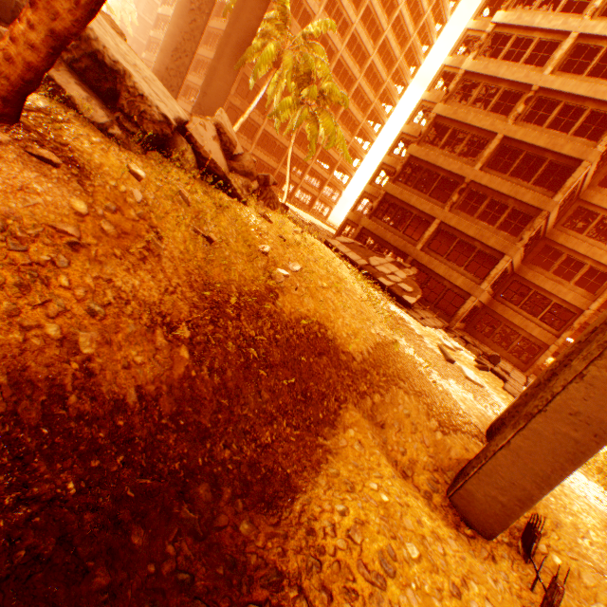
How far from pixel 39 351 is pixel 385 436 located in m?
7.49

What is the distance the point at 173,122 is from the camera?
5730 mm

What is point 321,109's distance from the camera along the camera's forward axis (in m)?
18.4

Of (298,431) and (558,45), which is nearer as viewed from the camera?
(298,431)

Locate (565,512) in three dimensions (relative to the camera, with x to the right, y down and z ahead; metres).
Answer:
(6.97, 5.56, 8.06)

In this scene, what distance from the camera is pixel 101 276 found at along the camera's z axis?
4000 mm

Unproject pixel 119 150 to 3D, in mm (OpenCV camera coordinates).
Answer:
(-3158, -2622, 5195)

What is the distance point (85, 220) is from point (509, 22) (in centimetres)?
2759

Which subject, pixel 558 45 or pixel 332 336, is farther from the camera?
pixel 558 45

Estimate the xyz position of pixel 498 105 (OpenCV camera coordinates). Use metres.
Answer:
(14.31, -14.52, 22.28)

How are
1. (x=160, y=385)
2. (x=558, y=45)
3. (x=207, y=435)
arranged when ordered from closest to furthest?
1. (x=160, y=385)
2. (x=207, y=435)
3. (x=558, y=45)

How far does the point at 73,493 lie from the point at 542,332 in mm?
25980

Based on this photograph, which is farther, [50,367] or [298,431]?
[298,431]

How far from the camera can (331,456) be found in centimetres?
639

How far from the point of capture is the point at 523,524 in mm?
7590

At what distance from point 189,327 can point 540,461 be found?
7.34 m

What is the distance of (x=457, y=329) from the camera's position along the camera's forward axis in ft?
71.5

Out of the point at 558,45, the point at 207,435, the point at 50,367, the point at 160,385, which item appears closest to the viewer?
the point at 50,367

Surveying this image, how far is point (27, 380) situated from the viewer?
292cm

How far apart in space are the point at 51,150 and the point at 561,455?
1013 centimetres

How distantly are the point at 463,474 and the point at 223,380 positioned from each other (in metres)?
6.14

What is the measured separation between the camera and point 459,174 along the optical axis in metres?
20.2

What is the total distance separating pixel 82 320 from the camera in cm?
360
